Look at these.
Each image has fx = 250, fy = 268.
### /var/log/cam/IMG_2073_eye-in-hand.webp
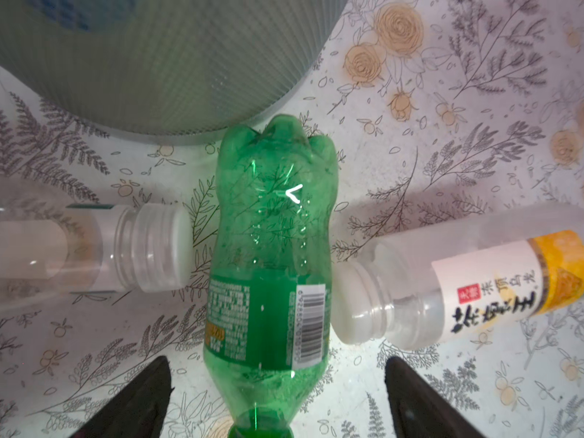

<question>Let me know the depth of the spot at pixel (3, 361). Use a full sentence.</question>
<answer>In this image, the depth of the spot at pixel (3, 361) is roughly 125 millimetres.</answer>
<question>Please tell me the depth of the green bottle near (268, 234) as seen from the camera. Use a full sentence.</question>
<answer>The green bottle near (268, 234) lies at roughly 103 millimetres from the camera.</answer>
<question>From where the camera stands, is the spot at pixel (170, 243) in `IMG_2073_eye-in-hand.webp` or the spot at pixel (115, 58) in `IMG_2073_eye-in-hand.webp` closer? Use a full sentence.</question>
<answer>For the spot at pixel (170, 243) in `IMG_2073_eye-in-hand.webp` versus the spot at pixel (115, 58) in `IMG_2073_eye-in-hand.webp`, closer to the camera is the spot at pixel (115, 58) in `IMG_2073_eye-in-hand.webp`.</answer>
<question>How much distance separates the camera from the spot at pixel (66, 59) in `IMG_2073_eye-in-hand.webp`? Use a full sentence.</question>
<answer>The z-distance from the camera to the spot at pixel (66, 59) in `IMG_2073_eye-in-hand.webp` is 80 millimetres.</answer>
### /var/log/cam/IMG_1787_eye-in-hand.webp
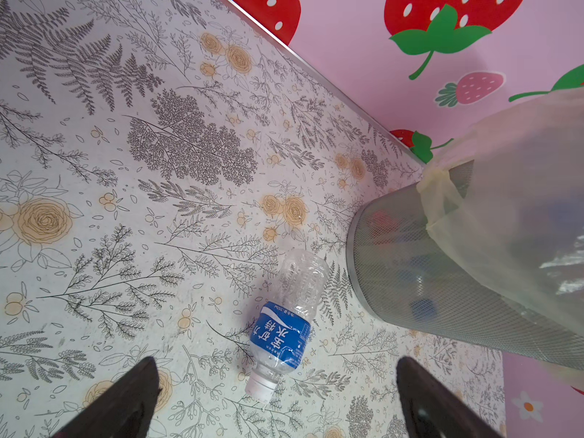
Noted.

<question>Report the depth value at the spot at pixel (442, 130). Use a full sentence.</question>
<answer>The range from the camera to the spot at pixel (442, 130) is 557 millimetres.</answer>
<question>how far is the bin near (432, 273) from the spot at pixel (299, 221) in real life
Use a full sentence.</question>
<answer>The actual distance between the spot at pixel (299, 221) and the bin near (432, 273) is close to 182 millimetres.</answer>
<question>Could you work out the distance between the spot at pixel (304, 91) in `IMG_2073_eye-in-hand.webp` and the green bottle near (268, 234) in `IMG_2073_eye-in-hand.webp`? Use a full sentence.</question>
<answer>From the spot at pixel (304, 91) in `IMG_2073_eye-in-hand.webp` to the green bottle near (268, 234) in `IMG_2073_eye-in-hand.webp` it is 113 millimetres.</answer>
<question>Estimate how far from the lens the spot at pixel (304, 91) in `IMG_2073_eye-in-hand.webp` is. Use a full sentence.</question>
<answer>Measured from the camera, the spot at pixel (304, 91) in `IMG_2073_eye-in-hand.webp` is 173 millimetres away.</answer>
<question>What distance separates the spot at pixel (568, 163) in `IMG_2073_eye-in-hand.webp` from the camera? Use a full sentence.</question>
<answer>From the lens, the spot at pixel (568, 163) in `IMG_2073_eye-in-hand.webp` is about 209 millimetres away.</answer>
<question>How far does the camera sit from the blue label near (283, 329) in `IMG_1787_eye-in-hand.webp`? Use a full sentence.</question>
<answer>The picture puts the blue label near (283, 329) in `IMG_1787_eye-in-hand.webp` at a depth of 240 millimetres.</answer>
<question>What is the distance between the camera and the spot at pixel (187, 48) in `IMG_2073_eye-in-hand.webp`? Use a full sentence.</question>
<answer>The z-distance from the camera to the spot at pixel (187, 48) in `IMG_2073_eye-in-hand.webp` is 81 millimetres.</answer>
